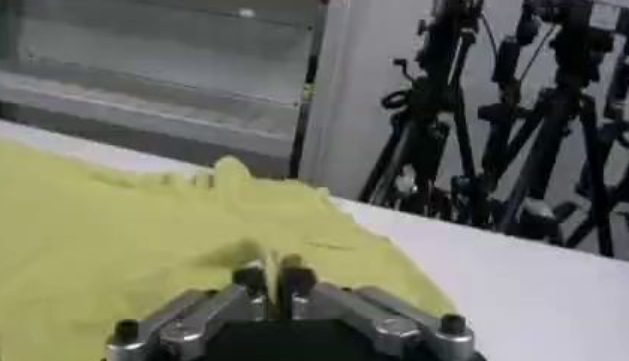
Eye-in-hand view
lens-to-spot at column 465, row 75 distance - 140 cm
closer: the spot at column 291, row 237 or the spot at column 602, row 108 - the spot at column 291, row 237
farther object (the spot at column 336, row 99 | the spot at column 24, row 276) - the spot at column 336, row 99
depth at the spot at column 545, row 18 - 101 cm
